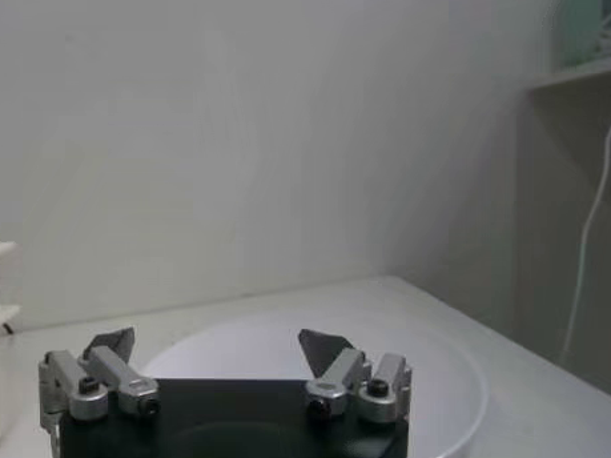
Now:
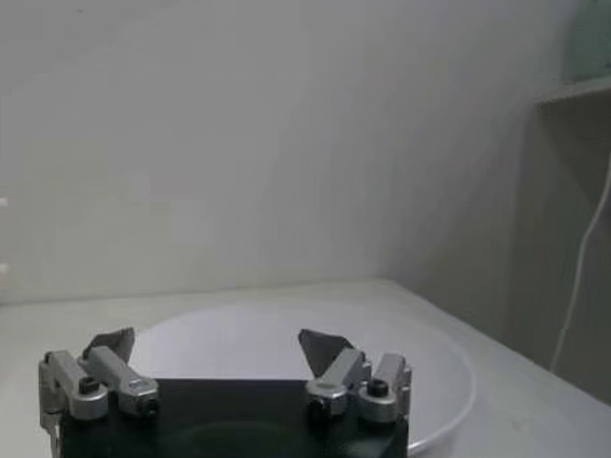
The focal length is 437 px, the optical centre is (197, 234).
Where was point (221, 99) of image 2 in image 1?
[215, 113]
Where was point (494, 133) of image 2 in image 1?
[488, 125]
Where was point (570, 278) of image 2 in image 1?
[574, 261]
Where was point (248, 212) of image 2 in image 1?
[250, 222]
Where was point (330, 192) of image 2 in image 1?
[330, 196]
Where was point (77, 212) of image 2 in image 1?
[82, 235]
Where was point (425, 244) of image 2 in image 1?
[427, 239]
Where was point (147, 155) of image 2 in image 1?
[146, 173]
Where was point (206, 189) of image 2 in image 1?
[207, 203]
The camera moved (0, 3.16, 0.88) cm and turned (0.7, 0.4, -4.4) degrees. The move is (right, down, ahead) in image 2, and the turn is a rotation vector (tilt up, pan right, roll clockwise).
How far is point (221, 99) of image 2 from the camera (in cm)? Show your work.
Match in image 1: (215, 113)
Lens distortion: small
Corrected for the turn = (215, 113) rotated by (-0.7, -0.4, 4.4) degrees = (221, 120)
Parallax in y = 120 - 99 = 21 px
Pixels from centre = 120 - 234 = -114 px
Depth = (focal length × move down - pixels from centre × move ahead) / parallax = (437 × 3.16 - (-114) × 0.88) / 21 = (1380.92 - (-100.32)) / 21 = 1481.24 / 21 = 70.5 cm
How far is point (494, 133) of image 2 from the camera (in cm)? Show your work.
Match in image 1: (488, 125)
Lens distortion: small
Corrected for the turn = (488, 125) rotated by (-0.7, -0.4, 4.4) degrees = (490, 153)
Parallax in y = 153 - 133 = 20 px
Pixels from centre = 153 - 234 = -81 px
Depth = (focal length × move down - pixels from centre × move ahead) / parallax = (437 × 3.16 - (-81) × 0.88) / 20 = (1380.92 - (-71.28)) / 20 = 1452.2 / 20 = 72.6 cm
